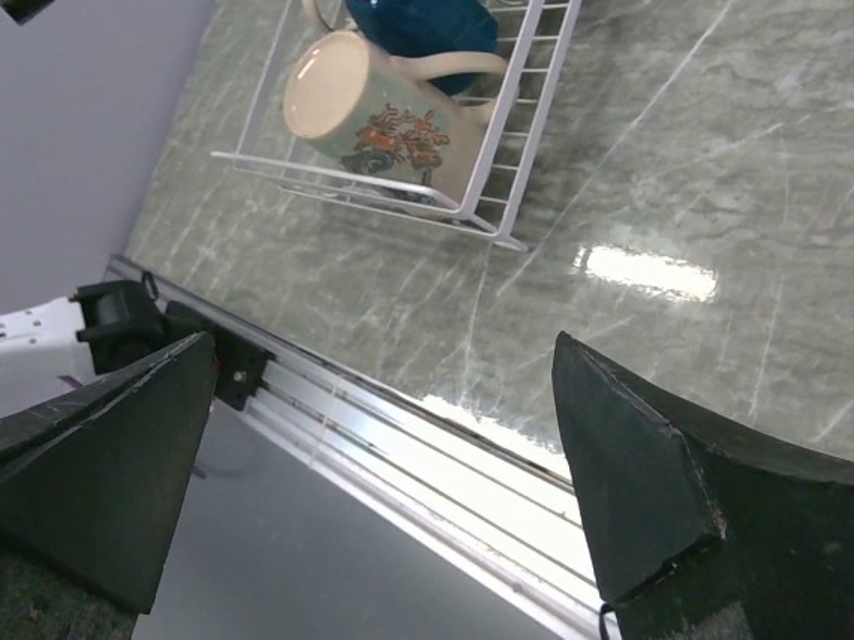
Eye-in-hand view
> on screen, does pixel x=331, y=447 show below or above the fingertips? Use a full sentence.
In the image, pixel x=331, y=447 is below the fingertips.
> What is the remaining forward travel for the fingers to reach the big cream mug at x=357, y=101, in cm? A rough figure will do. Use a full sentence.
The big cream mug at x=357, y=101 lies ahead of the gripper tips, along the gripper axis, by 22 centimeters.
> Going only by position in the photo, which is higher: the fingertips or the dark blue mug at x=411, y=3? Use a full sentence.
In the photo, the dark blue mug at x=411, y=3 appears higher than the fingertips.
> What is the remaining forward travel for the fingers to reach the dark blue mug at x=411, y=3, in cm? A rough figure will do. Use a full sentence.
The dark blue mug at x=411, y=3 lies ahead of the gripper tips, along the gripper axis, by 33 centimeters.
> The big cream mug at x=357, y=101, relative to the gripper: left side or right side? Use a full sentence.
From the hand's current position, the big cream mug at x=357, y=101 is to the left.
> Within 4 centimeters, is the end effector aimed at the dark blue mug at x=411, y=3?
no
